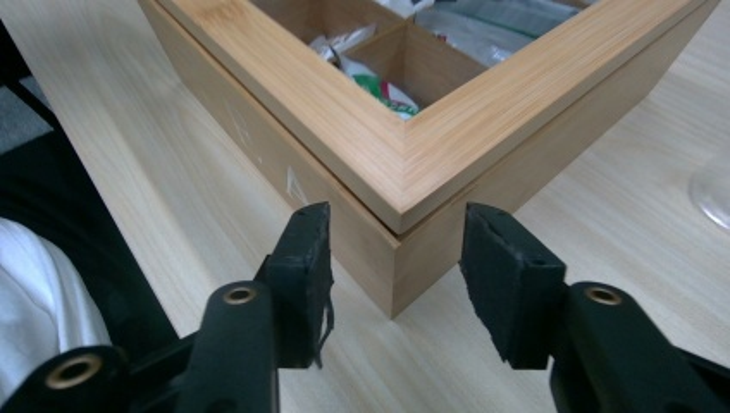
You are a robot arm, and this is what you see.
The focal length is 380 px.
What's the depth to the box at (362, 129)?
About 111 millimetres.
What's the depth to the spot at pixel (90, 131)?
About 247 millimetres.
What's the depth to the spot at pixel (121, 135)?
About 244 millimetres.
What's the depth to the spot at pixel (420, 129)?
About 111 millimetres.
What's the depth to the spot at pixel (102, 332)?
About 217 millimetres.
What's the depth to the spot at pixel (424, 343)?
About 166 millimetres.
